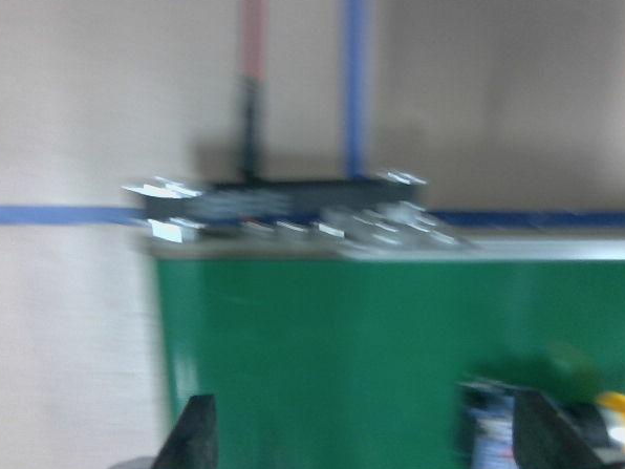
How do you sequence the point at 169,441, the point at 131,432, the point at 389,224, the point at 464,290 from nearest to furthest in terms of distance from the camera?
the point at 169,441
the point at 464,290
the point at 389,224
the point at 131,432

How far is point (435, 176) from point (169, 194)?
144 mm

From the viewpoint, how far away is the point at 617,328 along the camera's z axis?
23.5 centimetres

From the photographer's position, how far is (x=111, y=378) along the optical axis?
0.282 meters

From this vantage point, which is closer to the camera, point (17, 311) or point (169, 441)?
point (169, 441)

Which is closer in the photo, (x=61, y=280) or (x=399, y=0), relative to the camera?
(x=399, y=0)

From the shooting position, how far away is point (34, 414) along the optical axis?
284 mm

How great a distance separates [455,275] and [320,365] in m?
0.076

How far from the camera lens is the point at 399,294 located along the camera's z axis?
224 millimetres

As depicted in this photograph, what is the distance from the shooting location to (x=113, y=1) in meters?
0.231

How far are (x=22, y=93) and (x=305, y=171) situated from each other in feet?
0.470

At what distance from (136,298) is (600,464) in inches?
8.98

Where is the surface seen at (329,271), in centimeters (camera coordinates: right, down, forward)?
(0.8, 1.7, 22.8)

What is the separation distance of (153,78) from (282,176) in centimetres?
8.0

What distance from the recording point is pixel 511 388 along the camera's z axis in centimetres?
23.2

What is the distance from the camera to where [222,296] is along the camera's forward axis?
0.252 m

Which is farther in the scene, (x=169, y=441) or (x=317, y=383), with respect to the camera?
(x=317, y=383)

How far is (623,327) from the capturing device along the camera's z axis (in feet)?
0.772

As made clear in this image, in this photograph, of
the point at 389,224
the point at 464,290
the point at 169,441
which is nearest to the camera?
the point at 169,441

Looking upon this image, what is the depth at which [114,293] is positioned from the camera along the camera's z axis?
0.268 metres

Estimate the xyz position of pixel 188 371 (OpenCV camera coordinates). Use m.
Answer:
(-0.068, 0.075, 0.268)

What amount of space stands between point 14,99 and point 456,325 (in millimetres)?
239

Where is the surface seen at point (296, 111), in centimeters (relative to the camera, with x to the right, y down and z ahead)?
(-0.8, -6.4, 25.2)
